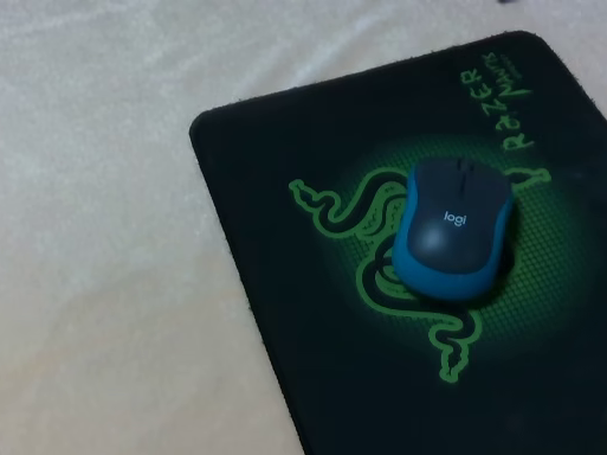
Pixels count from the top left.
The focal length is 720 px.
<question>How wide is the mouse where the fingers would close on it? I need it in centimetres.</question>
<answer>5.2 centimetres</answer>
